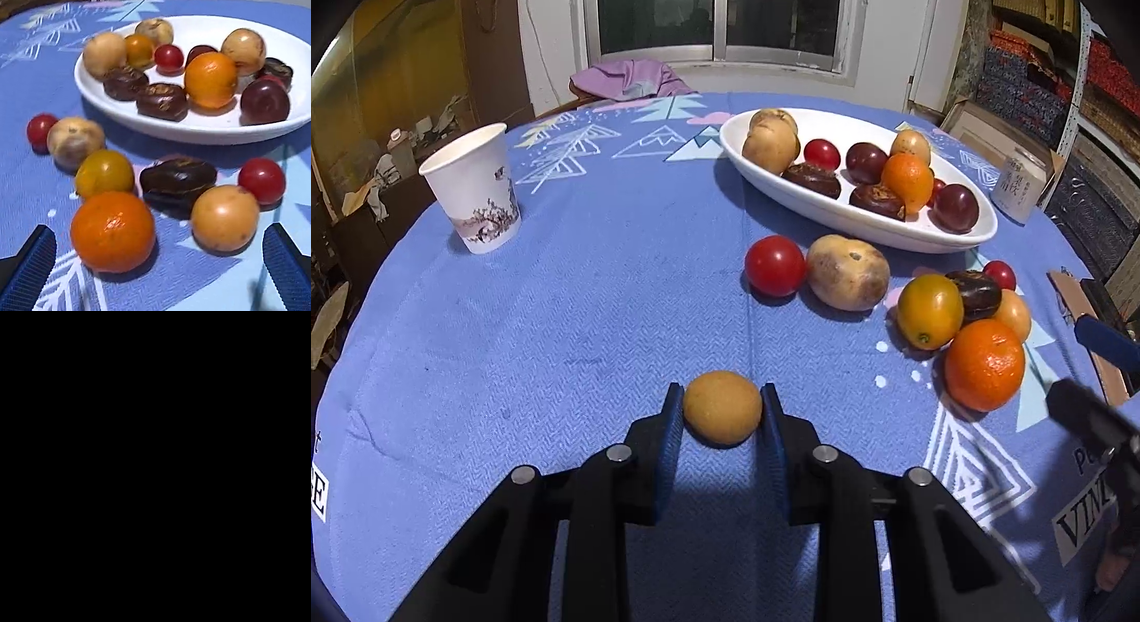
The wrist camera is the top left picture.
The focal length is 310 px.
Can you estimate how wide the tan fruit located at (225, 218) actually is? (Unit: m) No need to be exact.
0.04 metres
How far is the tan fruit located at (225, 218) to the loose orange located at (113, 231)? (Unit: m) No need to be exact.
0.06 metres
